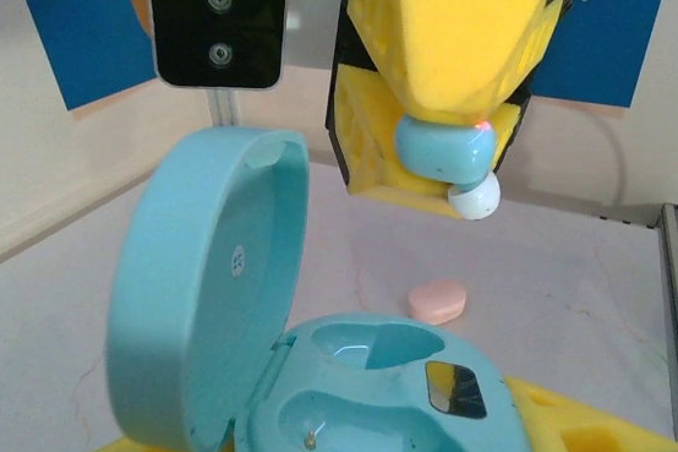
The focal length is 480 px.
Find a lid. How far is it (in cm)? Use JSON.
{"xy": [176, 328], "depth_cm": 4.7}
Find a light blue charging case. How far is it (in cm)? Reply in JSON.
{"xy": [361, 417], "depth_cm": 6.7}
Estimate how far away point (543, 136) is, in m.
0.683
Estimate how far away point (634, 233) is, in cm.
60.0
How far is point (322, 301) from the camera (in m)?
0.499
